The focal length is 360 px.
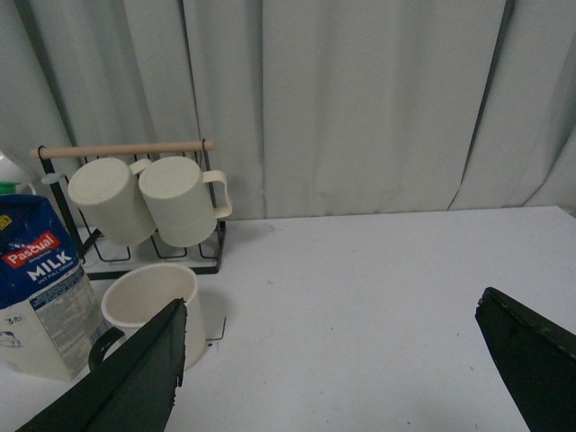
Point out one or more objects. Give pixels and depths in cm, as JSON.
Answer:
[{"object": "cup", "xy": [148, 307], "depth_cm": 40.6}, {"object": "milk", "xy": [40, 292], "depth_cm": 31.5}]

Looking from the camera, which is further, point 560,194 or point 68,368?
point 560,194

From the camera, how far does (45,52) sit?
47.6cm

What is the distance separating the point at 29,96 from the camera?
1.600 ft

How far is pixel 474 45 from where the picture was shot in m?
0.475

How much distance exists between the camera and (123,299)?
381 millimetres

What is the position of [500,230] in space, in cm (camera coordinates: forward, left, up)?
(60.0, -35.8, -1.8)

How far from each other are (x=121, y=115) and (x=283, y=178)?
0.257 meters

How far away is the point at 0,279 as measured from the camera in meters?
0.290

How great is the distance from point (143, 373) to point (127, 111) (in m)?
0.519

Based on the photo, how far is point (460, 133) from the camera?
549mm

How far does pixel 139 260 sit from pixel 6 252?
0.248m

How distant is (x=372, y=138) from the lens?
0.554 m

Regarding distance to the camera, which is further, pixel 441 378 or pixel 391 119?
pixel 391 119

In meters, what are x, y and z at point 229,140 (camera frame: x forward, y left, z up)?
(0.546, 0.089, 0.121)

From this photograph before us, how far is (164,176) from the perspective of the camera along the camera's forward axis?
42.9 centimetres

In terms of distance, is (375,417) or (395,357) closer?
(375,417)

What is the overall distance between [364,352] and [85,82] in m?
0.496
